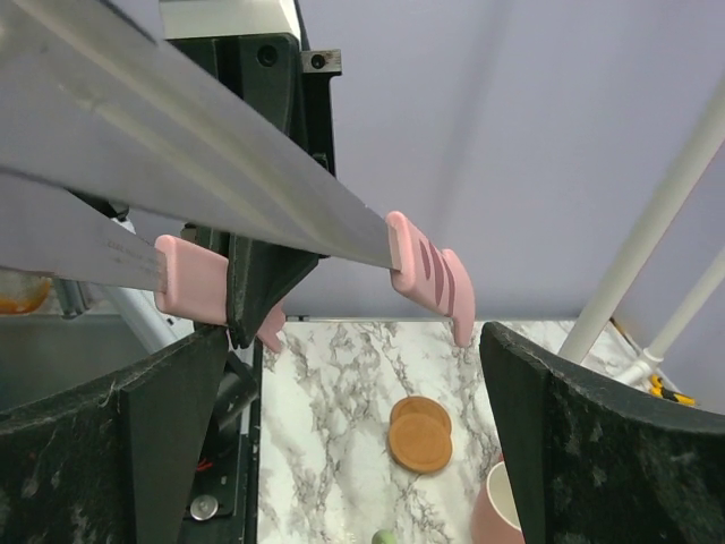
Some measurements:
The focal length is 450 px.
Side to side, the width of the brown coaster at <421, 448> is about 88 millimeters.
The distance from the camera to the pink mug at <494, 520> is 466 millimeters.
